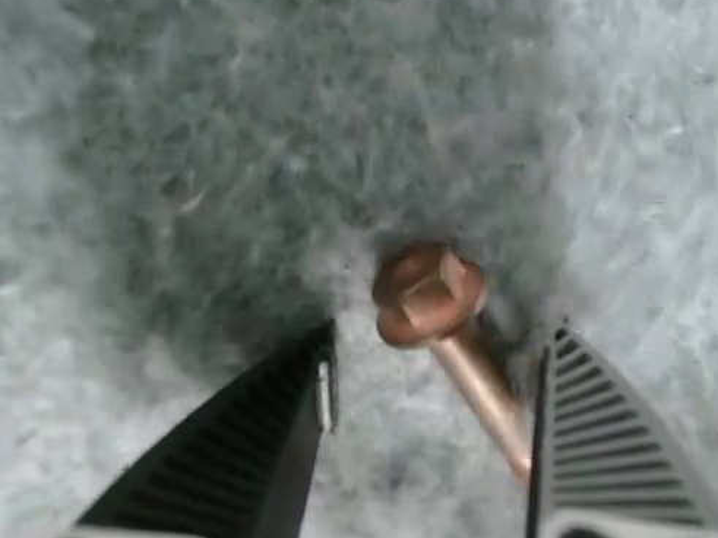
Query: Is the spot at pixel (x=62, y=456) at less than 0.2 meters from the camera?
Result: yes
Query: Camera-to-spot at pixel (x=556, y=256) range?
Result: ~0.125 meters
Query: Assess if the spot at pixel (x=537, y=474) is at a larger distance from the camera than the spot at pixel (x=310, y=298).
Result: no
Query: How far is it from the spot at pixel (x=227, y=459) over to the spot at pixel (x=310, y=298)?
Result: ~0.031 meters
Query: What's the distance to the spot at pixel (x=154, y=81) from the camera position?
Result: ~0.099 meters
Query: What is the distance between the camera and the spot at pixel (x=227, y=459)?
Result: ~0.095 meters
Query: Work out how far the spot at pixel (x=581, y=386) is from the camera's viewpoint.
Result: ~0.103 meters
